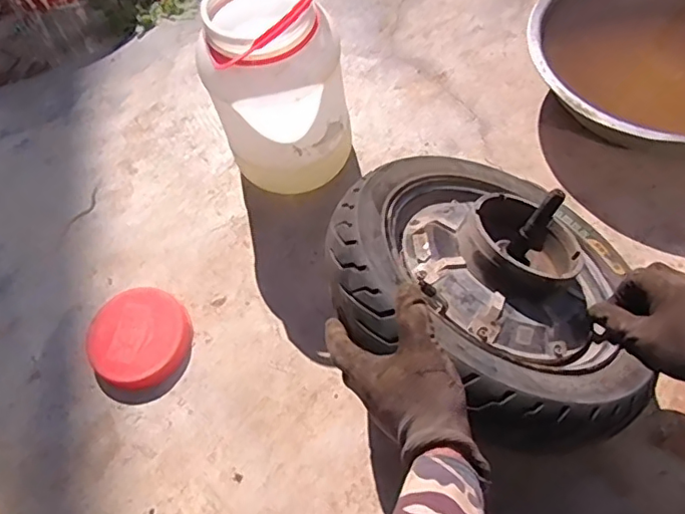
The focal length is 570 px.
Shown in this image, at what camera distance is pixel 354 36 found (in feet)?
3.27

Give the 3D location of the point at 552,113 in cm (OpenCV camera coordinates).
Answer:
(31.5, -21.5, 86.3)

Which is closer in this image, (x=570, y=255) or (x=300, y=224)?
(x=570, y=255)

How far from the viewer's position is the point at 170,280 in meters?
0.79

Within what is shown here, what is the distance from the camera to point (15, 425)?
71.5 cm

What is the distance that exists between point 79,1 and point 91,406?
2.558 ft

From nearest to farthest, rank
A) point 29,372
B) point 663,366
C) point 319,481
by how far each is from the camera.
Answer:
point 663,366 < point 319,481 < point 29,372

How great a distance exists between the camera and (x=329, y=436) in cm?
67.9

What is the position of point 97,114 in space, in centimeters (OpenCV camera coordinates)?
(-41.2, -23.9, 96.6)

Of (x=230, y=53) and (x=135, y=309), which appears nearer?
(x=230, y=53)

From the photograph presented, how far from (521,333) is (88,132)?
2.507ft

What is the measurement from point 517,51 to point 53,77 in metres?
0.82

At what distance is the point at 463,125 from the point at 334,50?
0.27 m

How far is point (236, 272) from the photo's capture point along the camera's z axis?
793mm

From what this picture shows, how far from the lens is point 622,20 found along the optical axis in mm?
913

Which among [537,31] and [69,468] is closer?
[69,468]

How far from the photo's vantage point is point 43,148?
92.7cm

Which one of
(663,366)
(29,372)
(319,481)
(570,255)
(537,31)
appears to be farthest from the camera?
(537,31)

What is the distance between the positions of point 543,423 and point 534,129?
52.5cm

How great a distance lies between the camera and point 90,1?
109.0cm

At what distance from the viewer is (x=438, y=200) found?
0.67 metres

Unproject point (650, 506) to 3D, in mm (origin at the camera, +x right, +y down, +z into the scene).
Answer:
(326, 264, 608)

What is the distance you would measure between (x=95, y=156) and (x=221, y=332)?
0.39 metres
